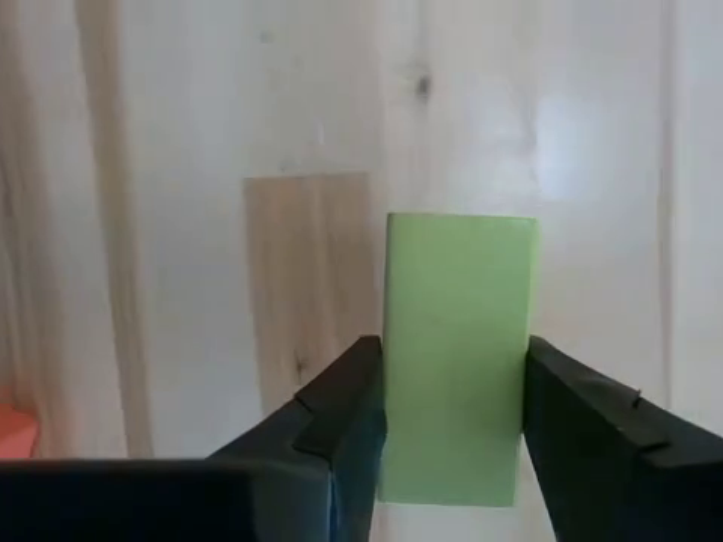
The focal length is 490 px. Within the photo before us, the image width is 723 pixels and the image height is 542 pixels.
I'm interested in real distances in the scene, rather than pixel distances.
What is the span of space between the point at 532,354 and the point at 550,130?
0.084 metres

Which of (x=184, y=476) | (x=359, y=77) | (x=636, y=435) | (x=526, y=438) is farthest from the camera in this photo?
(x=359, y=77)

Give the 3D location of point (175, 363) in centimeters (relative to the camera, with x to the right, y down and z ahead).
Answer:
(-5.8, 2.9, 15.8)

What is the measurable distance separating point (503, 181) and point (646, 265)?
5.3cm

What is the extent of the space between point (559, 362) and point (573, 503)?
2.4cm

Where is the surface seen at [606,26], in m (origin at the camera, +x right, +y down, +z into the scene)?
(0.074, -0.074, 0.141)

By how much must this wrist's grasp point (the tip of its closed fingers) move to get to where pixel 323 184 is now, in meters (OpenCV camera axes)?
(-0.031, -0.045, 0.042)

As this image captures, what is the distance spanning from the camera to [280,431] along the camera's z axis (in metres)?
0.066

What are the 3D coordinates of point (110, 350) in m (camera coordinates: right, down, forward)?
(-0.078, 0.025, 0.158)

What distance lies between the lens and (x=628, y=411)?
65 millimetres

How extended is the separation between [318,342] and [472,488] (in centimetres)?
7.2

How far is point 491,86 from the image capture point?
0.144 m

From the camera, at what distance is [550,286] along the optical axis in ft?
0.489

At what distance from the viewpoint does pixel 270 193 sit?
0.496ft

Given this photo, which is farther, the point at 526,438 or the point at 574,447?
the point at 526,438

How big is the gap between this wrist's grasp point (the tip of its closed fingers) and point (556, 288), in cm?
6.0

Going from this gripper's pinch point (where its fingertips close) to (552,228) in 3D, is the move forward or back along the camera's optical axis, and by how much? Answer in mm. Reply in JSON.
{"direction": "forward", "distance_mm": 40}

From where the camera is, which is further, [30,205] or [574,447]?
[30,205]

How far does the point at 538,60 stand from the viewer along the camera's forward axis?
0.143m

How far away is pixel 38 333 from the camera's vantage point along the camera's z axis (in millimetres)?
159

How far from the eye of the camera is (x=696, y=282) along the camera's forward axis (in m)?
0.146

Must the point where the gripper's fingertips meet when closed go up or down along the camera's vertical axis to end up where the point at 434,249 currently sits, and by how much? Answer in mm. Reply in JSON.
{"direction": "up", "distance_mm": 23}

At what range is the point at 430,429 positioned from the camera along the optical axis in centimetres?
9.5

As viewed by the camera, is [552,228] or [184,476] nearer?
[184,476]

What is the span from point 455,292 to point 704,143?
11.0cm

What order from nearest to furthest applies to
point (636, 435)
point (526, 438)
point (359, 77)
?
1. point (636, 435)
2. point (526, 438)
3. point (359, 77)
